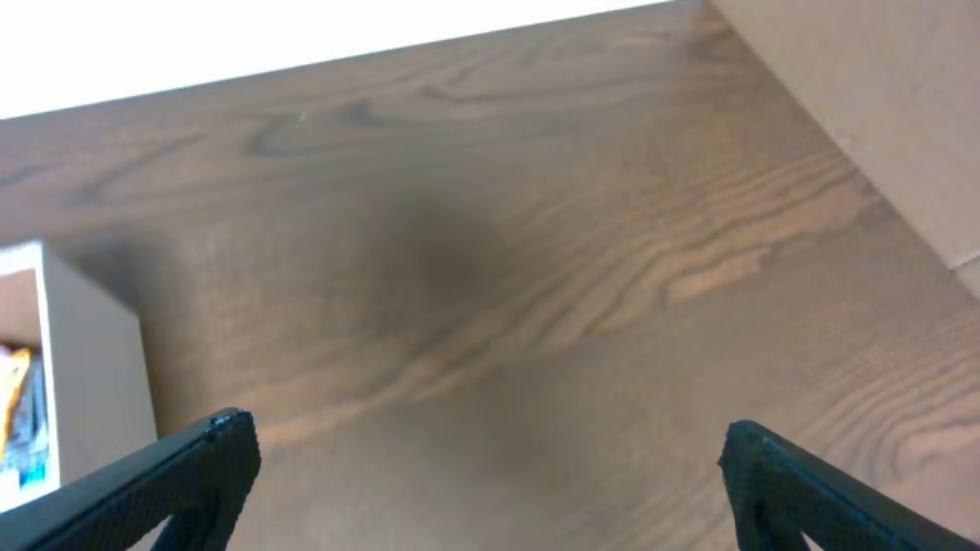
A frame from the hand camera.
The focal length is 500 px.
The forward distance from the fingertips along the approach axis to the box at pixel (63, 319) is 6.0 in.
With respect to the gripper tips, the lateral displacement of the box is 8.8 in left.
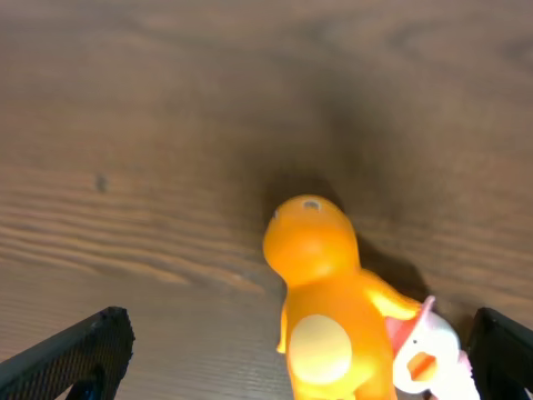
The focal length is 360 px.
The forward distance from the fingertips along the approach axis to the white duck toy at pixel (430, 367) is 3.1 in.
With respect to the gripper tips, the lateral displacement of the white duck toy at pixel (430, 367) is 3.3 in right.
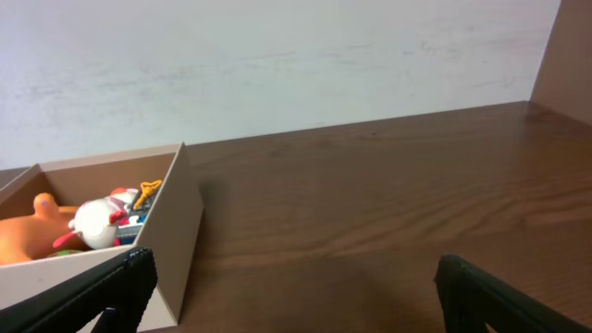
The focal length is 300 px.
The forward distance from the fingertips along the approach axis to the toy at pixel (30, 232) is 6.0 in.
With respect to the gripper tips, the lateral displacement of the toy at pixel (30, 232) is 9.8 in left.
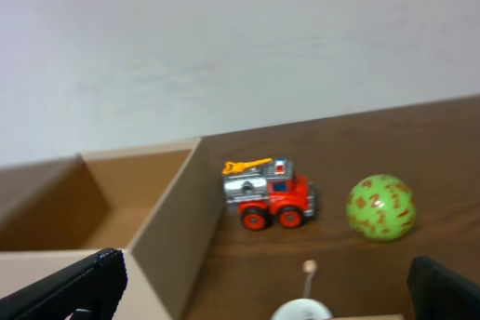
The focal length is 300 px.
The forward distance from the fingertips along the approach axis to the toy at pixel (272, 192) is 8.7 in.
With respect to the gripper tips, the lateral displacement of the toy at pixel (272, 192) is 0.3 in right.
